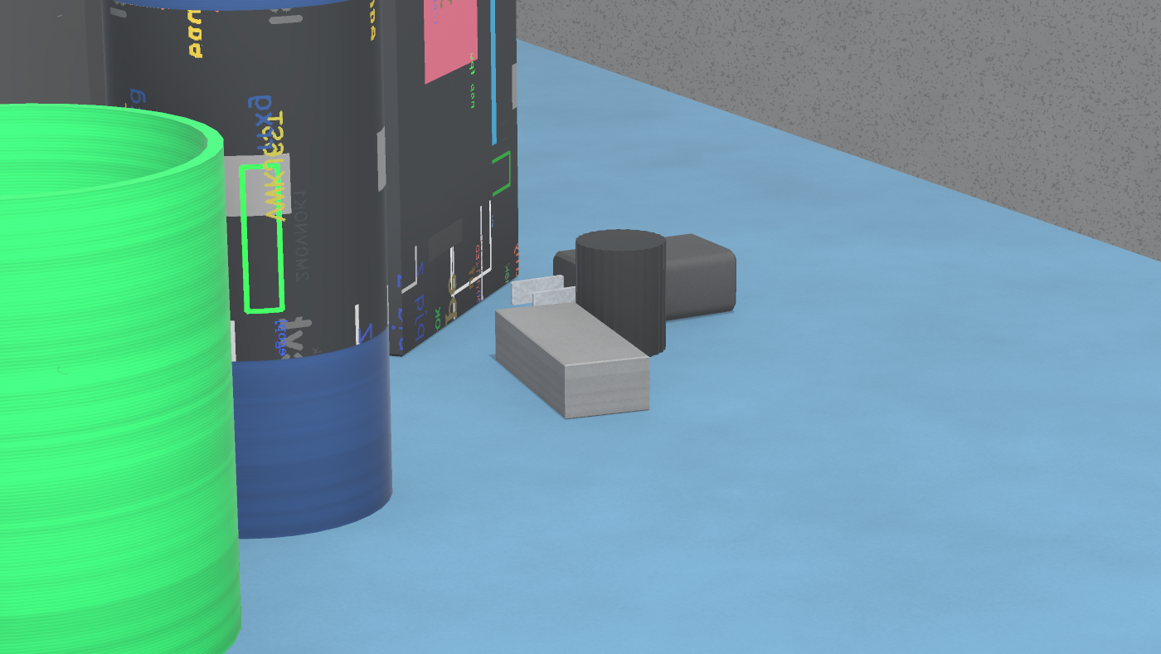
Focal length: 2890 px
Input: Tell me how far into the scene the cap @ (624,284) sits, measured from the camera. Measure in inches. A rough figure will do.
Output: ~30 inches
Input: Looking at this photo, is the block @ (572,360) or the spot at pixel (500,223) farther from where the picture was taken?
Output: the spot at pixel (500,223)
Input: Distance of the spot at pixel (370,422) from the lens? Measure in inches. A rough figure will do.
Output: ~25 inches
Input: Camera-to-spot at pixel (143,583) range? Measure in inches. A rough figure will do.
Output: ~21 inches
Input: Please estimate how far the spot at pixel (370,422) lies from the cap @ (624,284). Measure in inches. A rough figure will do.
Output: ~5 inches
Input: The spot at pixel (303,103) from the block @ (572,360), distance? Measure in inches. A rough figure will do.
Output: ~5 inches
